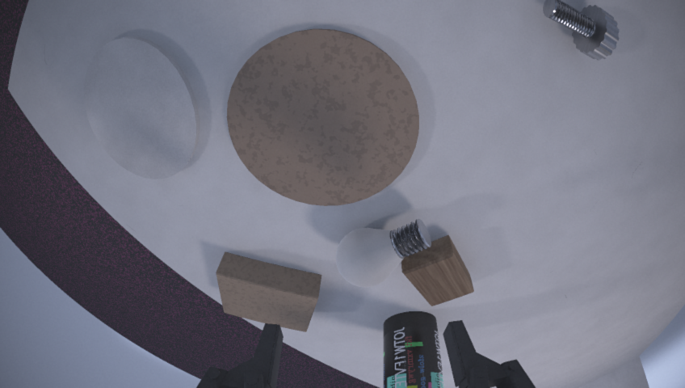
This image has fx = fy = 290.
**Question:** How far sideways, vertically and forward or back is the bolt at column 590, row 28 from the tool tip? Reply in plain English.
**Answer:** Looks like 3.6 inches to the right, 5.1 inches up and 1.3 inches forward.

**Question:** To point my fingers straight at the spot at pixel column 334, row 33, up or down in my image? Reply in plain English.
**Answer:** Direction: up.

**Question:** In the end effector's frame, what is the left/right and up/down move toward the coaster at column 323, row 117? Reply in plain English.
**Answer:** That's 0.7 inches to the left and 2.8 inches up.

